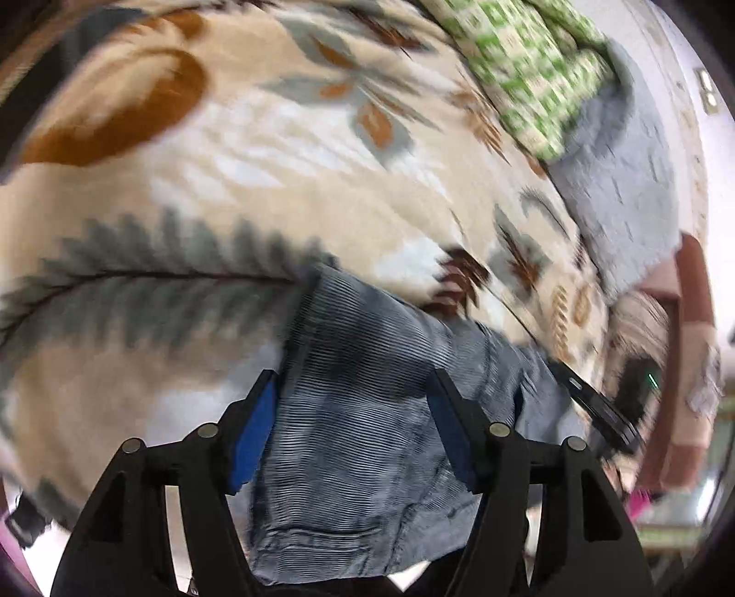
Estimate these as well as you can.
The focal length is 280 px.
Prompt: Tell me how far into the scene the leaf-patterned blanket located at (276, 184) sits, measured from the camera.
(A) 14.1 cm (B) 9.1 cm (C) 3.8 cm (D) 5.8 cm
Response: (A)

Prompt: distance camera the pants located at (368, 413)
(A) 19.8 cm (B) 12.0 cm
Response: (B)

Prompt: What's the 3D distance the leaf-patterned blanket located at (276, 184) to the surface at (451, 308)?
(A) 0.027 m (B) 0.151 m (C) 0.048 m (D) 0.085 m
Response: (B)

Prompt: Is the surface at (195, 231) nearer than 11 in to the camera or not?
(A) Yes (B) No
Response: (A)

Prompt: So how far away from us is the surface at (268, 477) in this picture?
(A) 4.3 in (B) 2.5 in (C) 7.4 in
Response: (A)

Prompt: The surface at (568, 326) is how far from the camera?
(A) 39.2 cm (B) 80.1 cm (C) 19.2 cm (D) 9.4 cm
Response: (A)

